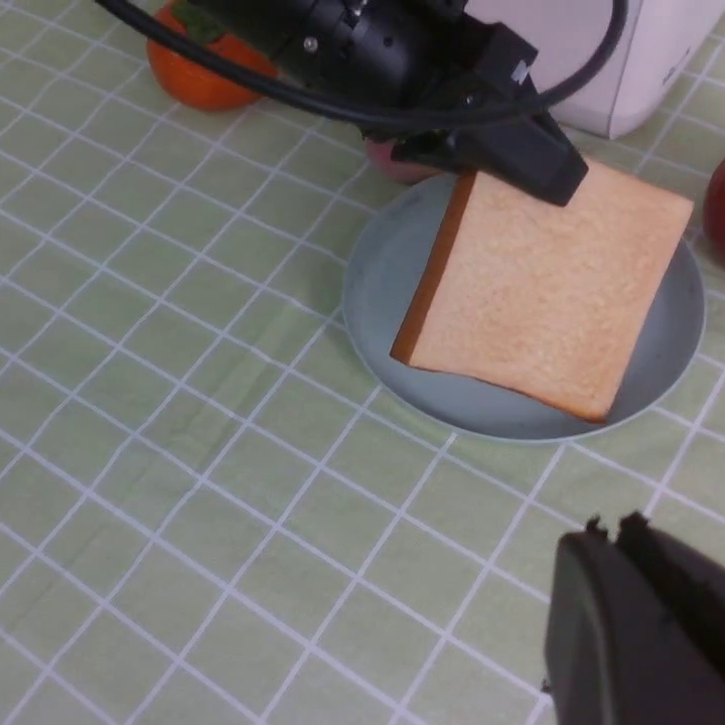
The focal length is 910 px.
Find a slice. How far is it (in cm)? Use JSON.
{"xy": [542, 275], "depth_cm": 41.8}
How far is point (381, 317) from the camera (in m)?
0.515
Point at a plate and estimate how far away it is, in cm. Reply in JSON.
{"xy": [488, 411], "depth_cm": 47.6}
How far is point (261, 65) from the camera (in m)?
0.584
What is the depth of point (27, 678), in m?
0.440
